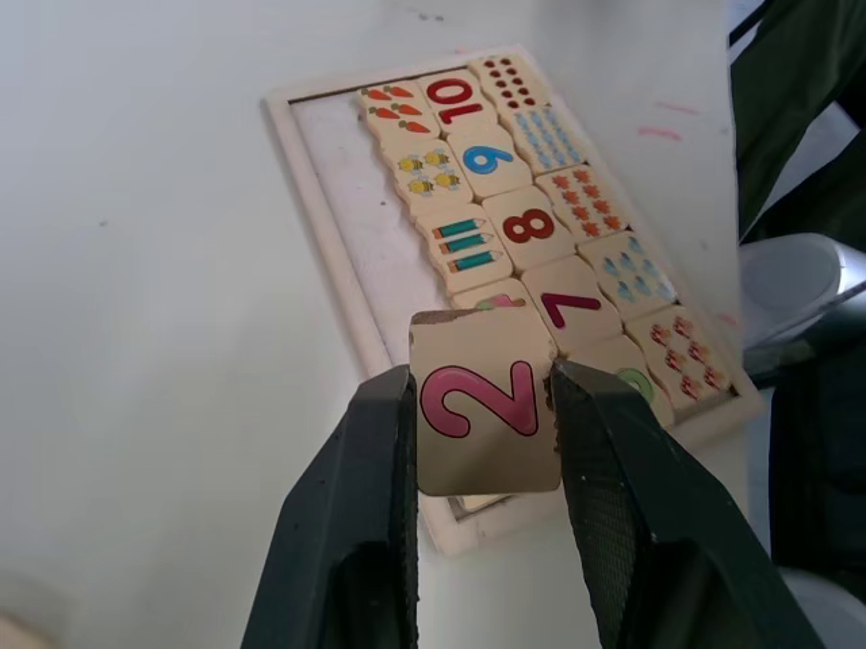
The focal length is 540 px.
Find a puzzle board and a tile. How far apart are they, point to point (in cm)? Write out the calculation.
Puzzle board: pixel (374, 249), depth ~ 20.4 cm
Tile: pixel (578, 317), depth ~ 19.7 cm
Offset across the image ~ 8.0 cm
Depth offset = 20.4 - 19.7 = 0.7 cm
Straight-line distance = sqrt(offset across the image**2 + depth offset**2) = sqrt(8.0**2 + 0.7**2) = 8.0 cm
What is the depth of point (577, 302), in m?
0.199
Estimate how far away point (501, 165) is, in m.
0.224
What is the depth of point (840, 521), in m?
0.284
